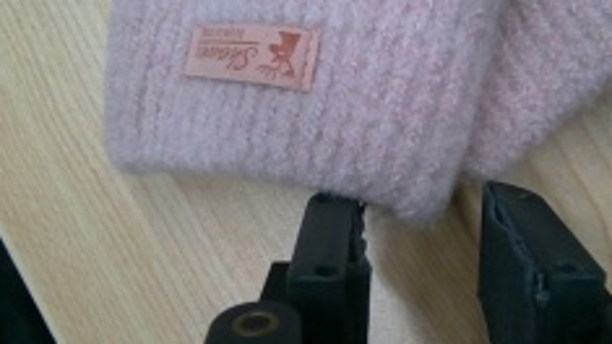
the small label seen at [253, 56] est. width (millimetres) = 11
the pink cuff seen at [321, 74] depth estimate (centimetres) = 10
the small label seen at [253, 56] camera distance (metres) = 0.11
